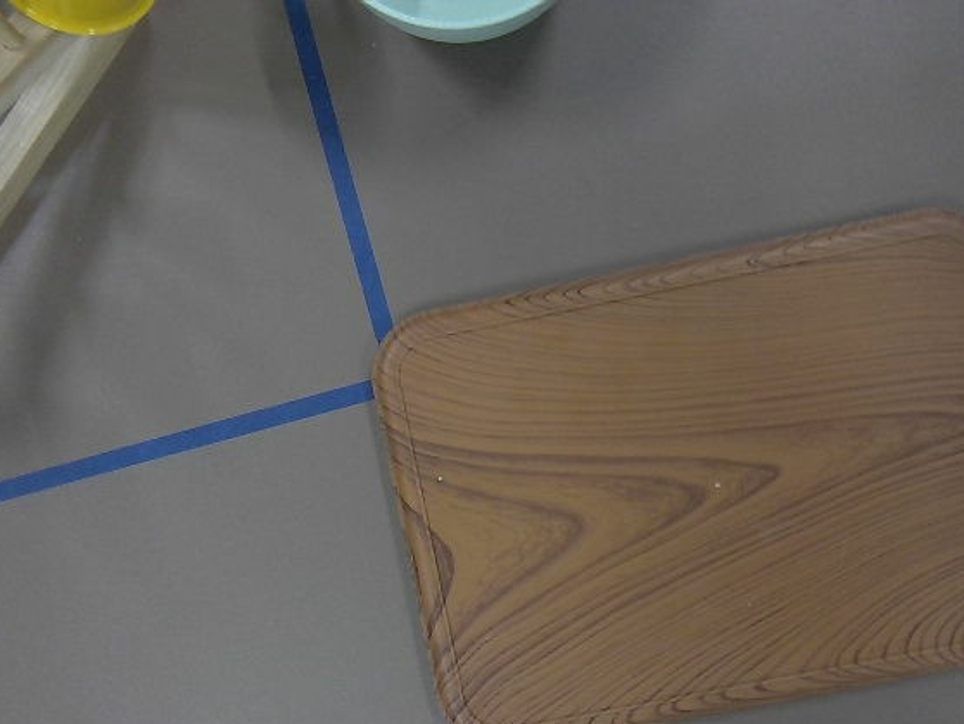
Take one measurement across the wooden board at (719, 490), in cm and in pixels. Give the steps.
True size ≈ 20.9 cm
Edges: (675, 264), (761, 702)
Size in the image = sqrt((761 - 675)^2 + (702 - 264)^2) = 446 px
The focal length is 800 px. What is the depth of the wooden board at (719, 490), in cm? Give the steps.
Depth = focal length * true size / size in the image = 800 * 20.9 / 446 = 37.5 cm
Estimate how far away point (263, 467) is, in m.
0.395
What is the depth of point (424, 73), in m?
0.392
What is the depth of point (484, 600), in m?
0.378
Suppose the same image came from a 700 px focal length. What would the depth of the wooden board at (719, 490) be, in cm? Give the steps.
Depth = focal length * true size / size in the image = 700 * 20.9 / 446 = 32.8 cm
